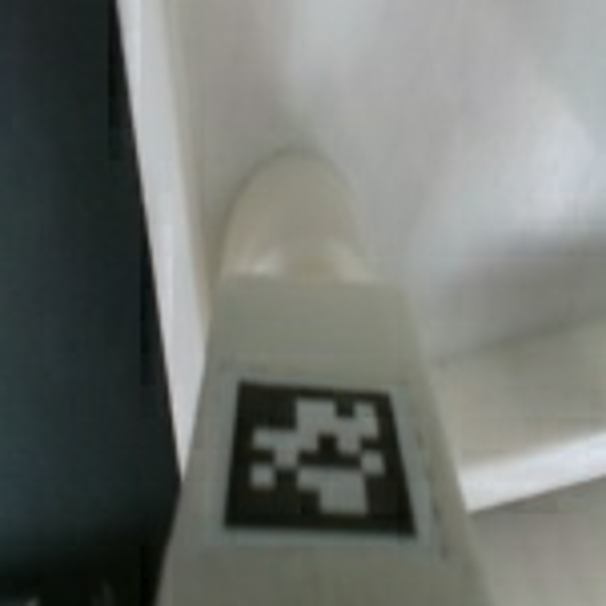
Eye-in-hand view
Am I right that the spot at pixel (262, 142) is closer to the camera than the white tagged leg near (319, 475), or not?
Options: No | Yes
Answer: No
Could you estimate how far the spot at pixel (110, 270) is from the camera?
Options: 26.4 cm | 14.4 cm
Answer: 14.4 cm
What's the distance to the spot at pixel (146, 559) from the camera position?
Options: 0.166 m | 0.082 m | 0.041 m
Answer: 0.166 m
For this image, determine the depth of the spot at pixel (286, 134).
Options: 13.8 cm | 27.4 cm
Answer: 13.8 cm
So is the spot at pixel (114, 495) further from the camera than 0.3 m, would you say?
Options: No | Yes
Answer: No
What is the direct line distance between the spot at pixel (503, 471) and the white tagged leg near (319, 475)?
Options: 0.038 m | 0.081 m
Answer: 0.081 m
